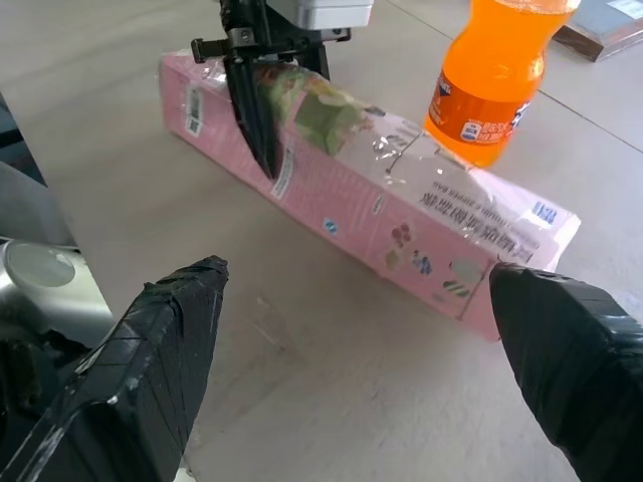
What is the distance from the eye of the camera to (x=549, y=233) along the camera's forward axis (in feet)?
0.646

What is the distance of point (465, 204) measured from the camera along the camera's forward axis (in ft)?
0.657

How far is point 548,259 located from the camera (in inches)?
7.41

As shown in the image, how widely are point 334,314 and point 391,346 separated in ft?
0.113

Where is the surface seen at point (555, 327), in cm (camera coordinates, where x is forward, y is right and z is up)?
(7.5, 4.5, -1.6)

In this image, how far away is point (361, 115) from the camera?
0.221m

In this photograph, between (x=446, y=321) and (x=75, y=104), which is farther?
(x=75, y=104)

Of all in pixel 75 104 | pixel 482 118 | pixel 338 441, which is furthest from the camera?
pixel 75 104

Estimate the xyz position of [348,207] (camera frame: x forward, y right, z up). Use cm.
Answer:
(23.0, 1.8, 2.0)

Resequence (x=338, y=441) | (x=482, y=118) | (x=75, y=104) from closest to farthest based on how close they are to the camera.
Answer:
(x=338, y=441)
(x=482, y=118)
(x=75, y=104)

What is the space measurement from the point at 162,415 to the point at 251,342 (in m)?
0.146

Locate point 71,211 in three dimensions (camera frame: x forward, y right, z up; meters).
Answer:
(0.255, -0.158, 0.020)

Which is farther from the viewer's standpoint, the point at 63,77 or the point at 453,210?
the point at 63,77

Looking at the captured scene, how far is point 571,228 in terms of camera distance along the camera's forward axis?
0.670ft

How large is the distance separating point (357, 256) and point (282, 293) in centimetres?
5.1

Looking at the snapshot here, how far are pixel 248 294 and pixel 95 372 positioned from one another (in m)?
0.167

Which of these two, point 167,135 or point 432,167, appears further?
point 167,135

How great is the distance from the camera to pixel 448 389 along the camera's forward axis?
19.6cm

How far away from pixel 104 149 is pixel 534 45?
0.291 metres

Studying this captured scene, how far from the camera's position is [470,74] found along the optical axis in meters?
0.242

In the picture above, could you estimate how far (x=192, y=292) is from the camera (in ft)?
0.264

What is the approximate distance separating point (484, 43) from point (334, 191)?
12.8 cm

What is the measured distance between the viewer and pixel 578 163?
29.8 centimetres
